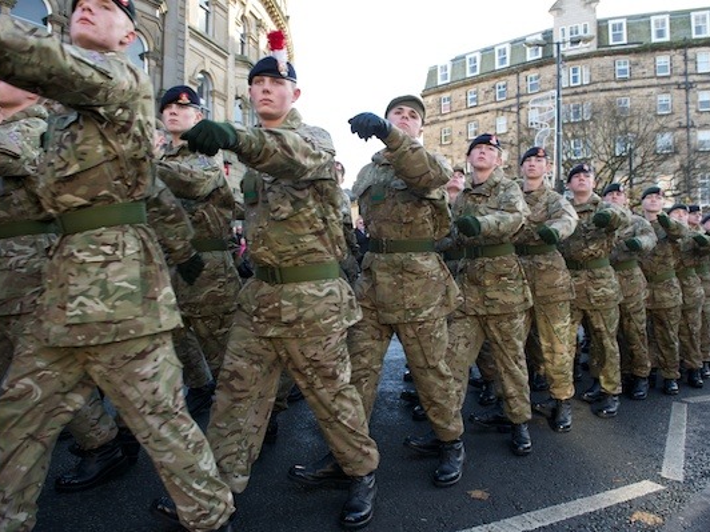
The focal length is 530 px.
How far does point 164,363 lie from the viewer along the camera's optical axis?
223cm

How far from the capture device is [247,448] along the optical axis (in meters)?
2.67

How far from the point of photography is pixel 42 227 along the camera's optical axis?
3.13 metres

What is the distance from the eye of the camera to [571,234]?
4.79 metres

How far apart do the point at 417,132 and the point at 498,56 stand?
46.3 meters

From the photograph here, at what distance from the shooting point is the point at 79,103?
76.9 inches

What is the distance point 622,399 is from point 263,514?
4.25 meters

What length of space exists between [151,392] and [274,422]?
1.95 m

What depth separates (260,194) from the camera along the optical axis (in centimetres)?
279

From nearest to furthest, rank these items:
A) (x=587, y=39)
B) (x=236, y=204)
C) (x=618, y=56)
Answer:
(x=236, y=204)
(x=587, y=39)
(x=618, y=56)

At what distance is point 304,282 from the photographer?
2712 mm

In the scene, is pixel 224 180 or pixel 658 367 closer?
pixel 224 180

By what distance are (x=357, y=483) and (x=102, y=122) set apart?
2.12 m

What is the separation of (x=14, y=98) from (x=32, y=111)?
15 cm

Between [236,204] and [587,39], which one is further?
[587,39]

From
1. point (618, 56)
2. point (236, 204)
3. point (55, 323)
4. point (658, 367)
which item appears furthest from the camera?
point (618, 56)

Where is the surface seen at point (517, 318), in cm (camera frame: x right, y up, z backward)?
(121, -39, -396)

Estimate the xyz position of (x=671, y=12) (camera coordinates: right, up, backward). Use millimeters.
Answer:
(23971, 19178, -39871)

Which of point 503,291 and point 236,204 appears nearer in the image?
point 503,291

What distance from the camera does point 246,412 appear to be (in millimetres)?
2657

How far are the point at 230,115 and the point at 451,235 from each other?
62.3 ft

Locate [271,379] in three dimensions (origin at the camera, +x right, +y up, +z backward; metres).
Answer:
(-0.43, -0.59, -2.77)

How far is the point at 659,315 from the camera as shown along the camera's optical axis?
6.01 m
